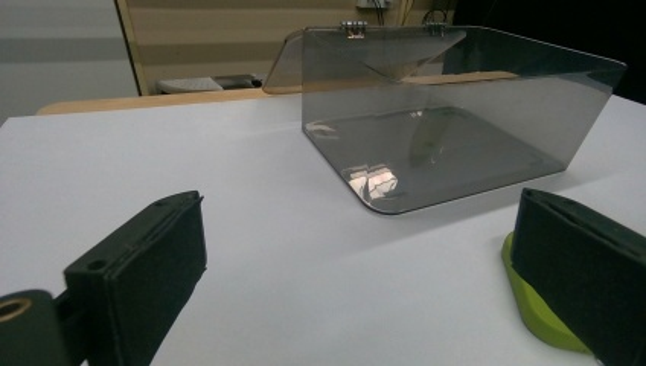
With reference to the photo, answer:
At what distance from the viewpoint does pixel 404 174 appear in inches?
8.74

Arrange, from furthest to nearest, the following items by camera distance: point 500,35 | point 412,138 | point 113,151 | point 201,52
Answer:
point 201,52 > point 500,35 > point 113,151 > point 412,138

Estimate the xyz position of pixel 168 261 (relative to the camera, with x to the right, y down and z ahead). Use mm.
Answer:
(-34, 17, 72)

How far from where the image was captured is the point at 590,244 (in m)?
0.07

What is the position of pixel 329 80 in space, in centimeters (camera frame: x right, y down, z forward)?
(0.5, -8.0, 25.8)

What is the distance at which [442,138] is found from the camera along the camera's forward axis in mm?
214

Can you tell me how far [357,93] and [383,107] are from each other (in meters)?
0.03

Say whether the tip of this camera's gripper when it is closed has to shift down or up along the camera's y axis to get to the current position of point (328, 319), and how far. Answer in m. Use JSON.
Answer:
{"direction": "down", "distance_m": 0.063}

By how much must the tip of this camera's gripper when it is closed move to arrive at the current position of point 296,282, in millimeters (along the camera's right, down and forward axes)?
(-25, 49, 75)

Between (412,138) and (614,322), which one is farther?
(412,138)

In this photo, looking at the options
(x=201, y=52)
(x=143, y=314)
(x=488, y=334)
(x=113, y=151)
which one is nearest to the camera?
(x=143, y=314)

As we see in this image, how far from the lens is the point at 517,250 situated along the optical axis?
0.09 meters

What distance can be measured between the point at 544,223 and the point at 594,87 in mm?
247

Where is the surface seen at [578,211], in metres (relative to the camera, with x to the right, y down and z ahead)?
(0.060, 0.007, 0.077)

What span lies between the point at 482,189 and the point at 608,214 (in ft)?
0.33

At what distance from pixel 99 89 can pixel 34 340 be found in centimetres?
145.1

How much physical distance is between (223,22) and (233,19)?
4.3 centimetres

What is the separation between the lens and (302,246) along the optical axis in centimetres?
21.3

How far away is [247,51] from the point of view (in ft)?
4.48

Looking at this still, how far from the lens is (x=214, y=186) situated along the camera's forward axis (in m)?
0.26

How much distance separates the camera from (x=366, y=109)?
21.7 cm

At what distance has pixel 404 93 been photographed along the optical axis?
7.33 inches

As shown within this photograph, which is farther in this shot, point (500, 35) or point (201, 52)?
point (201, 52)

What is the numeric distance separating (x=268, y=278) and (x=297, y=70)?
26.4 cm

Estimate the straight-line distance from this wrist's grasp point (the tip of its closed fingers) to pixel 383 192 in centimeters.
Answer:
12.3

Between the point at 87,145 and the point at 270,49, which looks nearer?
the point at 87,145

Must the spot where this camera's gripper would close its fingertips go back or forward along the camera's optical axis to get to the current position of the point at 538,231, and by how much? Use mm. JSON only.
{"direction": "back", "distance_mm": 31}
